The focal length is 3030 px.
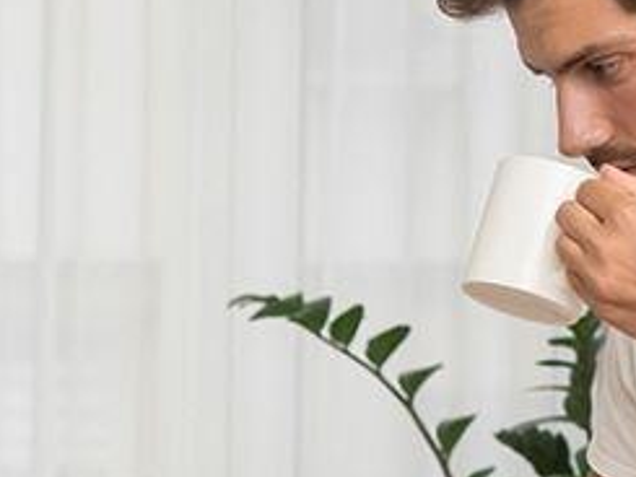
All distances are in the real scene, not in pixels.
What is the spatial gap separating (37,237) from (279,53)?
1.47 feet

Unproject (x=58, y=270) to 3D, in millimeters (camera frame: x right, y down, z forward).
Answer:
(-372, 46, 4375)

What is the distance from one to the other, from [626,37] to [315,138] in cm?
216

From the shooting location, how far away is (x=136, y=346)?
4367 millimetres

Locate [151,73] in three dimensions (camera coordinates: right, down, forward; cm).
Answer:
(-23, -23, 432)

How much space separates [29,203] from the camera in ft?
14.4

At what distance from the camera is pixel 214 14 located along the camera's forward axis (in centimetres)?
429

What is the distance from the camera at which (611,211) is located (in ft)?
6.32

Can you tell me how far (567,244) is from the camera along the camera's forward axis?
76.0 inches

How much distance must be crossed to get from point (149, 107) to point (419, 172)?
1.33 ft

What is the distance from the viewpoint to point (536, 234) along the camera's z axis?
1937 millimetres

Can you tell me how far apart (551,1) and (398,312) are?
84.9 inches

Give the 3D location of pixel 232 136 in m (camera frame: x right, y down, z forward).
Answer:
(-0.12, -0.14, 4.28)

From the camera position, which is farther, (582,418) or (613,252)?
(582,418)

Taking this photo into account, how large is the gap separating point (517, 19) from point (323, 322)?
163 cm

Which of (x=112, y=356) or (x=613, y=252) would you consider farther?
(x=112, y=356)

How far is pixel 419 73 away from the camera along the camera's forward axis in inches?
165

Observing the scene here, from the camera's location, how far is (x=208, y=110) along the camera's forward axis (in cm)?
430

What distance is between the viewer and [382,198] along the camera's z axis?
4234 mm

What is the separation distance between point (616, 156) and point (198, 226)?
7.23 feet
